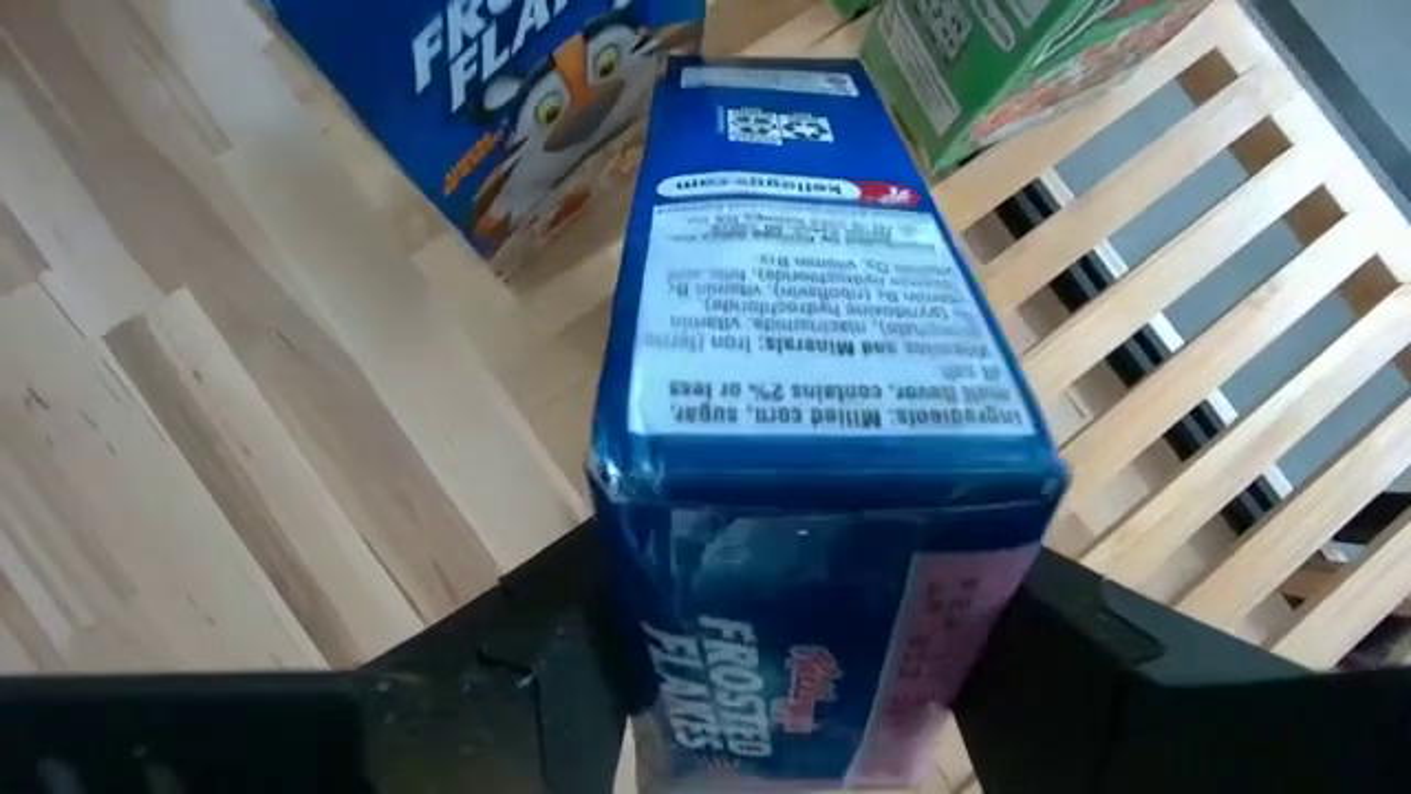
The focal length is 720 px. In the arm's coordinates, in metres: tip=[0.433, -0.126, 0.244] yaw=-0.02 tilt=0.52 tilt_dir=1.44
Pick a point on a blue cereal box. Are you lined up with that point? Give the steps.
Blue cereal box: pixel (825, 466)
Spot straight below the gripper: (789, 519)
Gap right in the picture ≈ -0.004 m
Gap up in the picture ≈ 0.005 m
Picture right, in the arm's axes = (cos(yaw), sin(yaw)) = (cos(-0.02), sin(-0.02)) = (1.000, -0.020)
Picture up, in the arm's axes = (-sin(yaw), cos(yaw)) = (0.020, 1.000)
Move = gap right × picture right + gap up × picture up = -0.004 × (1.000, -0.020) + 0.005 × (0.020, 1.000) = (-0.004, 0.005) m
Target = tip + move = (0.433, -0.126) + (-0.004, 0.005) = (0.429, -0.121) m
Distance to move = √((-0.004)² + 0.005²) = 0.006 m
Lined up (within 0.02 m)? 0.006 < 0.02, so yes
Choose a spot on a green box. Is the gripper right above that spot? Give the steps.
Green box: pixel (982, 65)
Spot straight below the gripper: (789, 519)
Gap right in the picture ≈ 0.052 m
Gap up in the picture ≈ 0.102 m
Picture right, in the arm's axes = (cos(yaw), sin(yaw)) = (cos(-0.02), sin(-0.02)) = (1.000, -0.020)
Picture up, in the arm's axes = (-sin(yaw), cos(yaw)) = (0.020, 1.000)
Move = gap right × picture right + gap up × picture up = 0.052 × (1.000, -0.020) + 0.102 × (0.020, 1.000) = (0.054, 0.101) m
Target = tip + move = (0.433, -0.126) + (0.054, 0.101) = (0.487, -0.025) m
Distance to move = √(0.054² + 0.101²) = 0.115 m
Lined up (within 0.02 m)? 0.115 ≥ 0.02, so no
